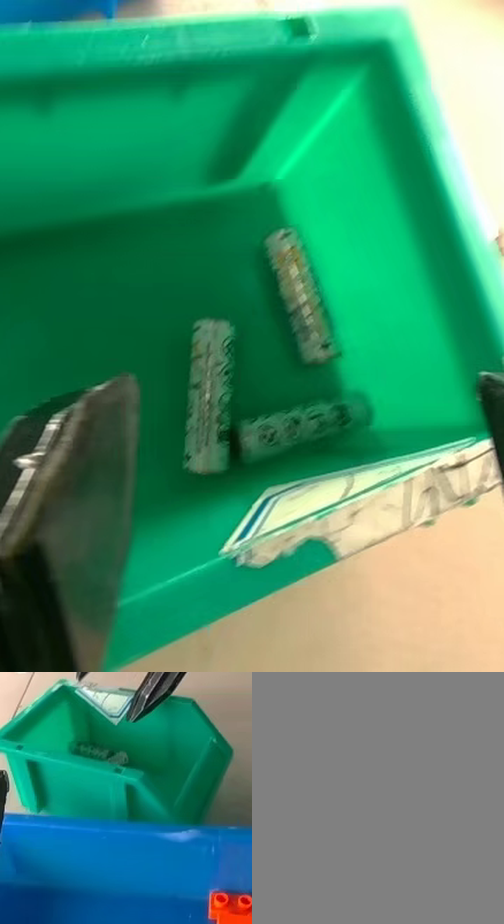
(1) Based on this photo, what's the distance between the surface at 174,809 and the surface at 191,881 (cm)? Answer in a sentence.
Solution: They're about 5.1 cm apart.
(2) The surface at 219,740 — depth (cm)? Answer in a sentence.
Solution: Its depth is about 35.8 cm.
(3) What depth does the camera see the surface at 174,809 at (cm)? Tell me briefly.
Solution: Depth: 31.7 cm.
(4) The surface at 25,786 or the surface at 169,914: which one is farther away from the camera? Answer in a sentence.
Solution: The surface at 25,786 sits farther back.
(5) Measure the surface at 194,770 to the surface at 200,771, straight line. Report lengths in cm. Tell me briefly.
Solution: Straight line: 0.5 cm.
(6) When you look at this picture and think about how far things are from the camera, which would you say is nearer, the surface at 191,881 or the surface at 200,771? Tell me briefly.
Solution: Going with the surface at 191,881.
(7) need distance the surface at 219,740 to the surface at 169,914
Report lengths in cm. Tell me briefly.
Solution: roughly 14.3 cm
